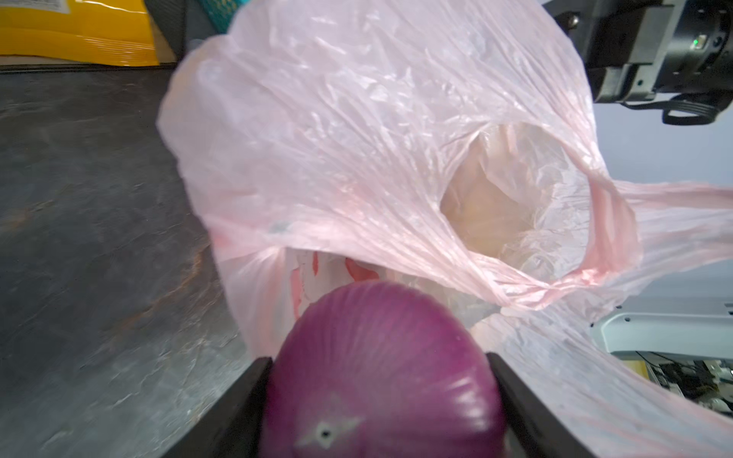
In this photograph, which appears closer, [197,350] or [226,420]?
[226,420]

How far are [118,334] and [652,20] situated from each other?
406 millimetres

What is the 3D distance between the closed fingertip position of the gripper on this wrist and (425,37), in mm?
121

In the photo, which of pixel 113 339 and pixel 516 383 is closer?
pixel 516 383

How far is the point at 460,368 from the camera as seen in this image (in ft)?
0.21

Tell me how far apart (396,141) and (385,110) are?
12 mm

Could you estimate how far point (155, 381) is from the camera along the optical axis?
19.8 cm

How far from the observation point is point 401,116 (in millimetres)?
98

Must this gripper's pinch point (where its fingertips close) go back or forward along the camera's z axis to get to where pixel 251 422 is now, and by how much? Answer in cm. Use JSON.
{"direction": "back", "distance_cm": 1.9}

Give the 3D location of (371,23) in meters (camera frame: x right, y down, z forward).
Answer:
(0.000, -0.069, 0.094)

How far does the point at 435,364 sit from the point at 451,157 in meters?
0.07

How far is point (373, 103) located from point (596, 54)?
0.608 feet

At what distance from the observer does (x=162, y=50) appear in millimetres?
274

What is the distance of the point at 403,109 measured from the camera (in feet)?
0.32

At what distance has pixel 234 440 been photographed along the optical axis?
0.07 metres

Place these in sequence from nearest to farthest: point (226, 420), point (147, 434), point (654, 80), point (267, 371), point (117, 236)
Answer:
point (226, 420) < point (267, 371) < point (654, 80) < point (147, 434) < point (117, 236)

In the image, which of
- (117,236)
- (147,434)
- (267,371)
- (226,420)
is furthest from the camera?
(117,236)

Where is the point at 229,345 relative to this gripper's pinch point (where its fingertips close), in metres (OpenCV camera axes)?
(-0.128, 0.051, 0.139)

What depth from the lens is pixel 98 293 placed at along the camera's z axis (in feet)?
0.65

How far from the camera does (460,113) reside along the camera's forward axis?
0.11m

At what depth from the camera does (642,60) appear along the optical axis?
0.514 feet

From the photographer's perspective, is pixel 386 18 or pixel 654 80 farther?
pixel 654 80

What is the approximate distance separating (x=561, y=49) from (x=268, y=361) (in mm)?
171

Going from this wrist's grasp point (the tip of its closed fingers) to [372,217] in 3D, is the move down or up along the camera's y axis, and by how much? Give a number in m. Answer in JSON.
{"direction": "up", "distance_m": 0.054}

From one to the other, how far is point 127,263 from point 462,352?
0.27m

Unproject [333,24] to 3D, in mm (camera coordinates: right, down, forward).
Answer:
(-13, -67, 92)

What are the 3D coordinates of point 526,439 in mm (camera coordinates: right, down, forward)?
(36, 46, 59)
